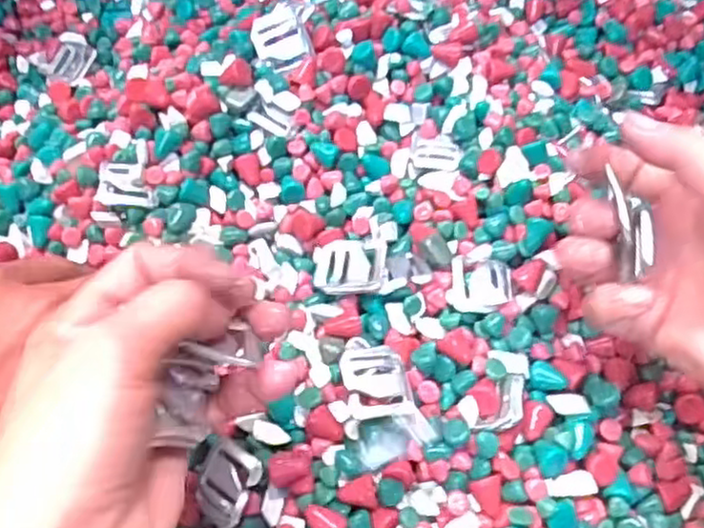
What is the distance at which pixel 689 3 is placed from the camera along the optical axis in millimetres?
499

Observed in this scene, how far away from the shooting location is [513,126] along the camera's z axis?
387 mm

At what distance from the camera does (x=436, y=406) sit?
322 mm

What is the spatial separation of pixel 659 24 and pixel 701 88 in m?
0.054

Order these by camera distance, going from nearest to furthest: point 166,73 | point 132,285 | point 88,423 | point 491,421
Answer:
point 88,423
point 132,285
point 491,421
point 166,73

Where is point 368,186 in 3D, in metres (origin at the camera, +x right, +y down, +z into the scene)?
(0.009, -0.043, 0.393)

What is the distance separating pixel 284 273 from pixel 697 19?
34.7 centimetres

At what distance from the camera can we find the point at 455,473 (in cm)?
31.5

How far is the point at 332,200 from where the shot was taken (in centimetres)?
38.5

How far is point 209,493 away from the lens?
0.327 meters

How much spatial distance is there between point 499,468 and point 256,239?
16.9 centimetres

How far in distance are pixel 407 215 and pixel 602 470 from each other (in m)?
0.155

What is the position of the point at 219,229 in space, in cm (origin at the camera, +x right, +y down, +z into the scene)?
(-7.1, -1.9, 38.3)

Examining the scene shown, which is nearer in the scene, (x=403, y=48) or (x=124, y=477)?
(x=124, y=477)

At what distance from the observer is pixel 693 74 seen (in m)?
0.466

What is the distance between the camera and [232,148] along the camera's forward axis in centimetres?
39.1

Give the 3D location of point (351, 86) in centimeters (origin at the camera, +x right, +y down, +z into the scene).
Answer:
(0.0, -10.3, 41.4)

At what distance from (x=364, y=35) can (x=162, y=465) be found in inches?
11.27

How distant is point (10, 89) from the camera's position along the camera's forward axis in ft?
1.570

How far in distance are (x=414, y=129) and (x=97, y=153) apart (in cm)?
17.4

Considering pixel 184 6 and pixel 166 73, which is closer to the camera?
pixel 166 73

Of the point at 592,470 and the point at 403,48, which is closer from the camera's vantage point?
the point at 592,470

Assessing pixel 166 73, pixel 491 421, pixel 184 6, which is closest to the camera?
pixel 491 421
